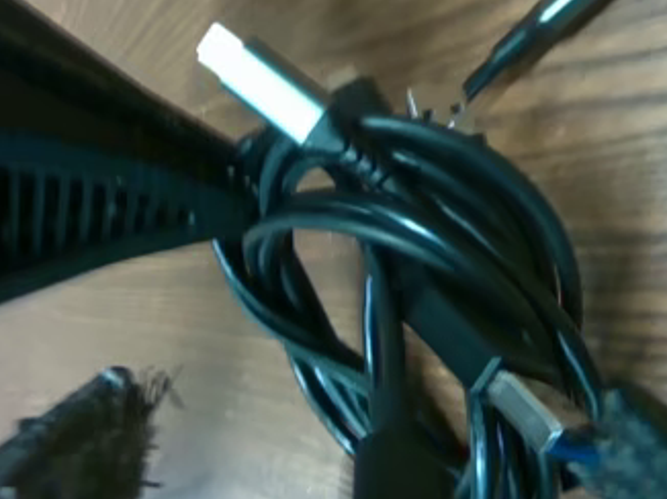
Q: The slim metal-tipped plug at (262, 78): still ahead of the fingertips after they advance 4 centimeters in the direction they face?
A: yep
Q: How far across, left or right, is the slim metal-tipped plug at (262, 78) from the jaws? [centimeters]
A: 2.4 centimeters to the left
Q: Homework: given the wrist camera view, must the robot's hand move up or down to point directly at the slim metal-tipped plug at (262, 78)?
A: up
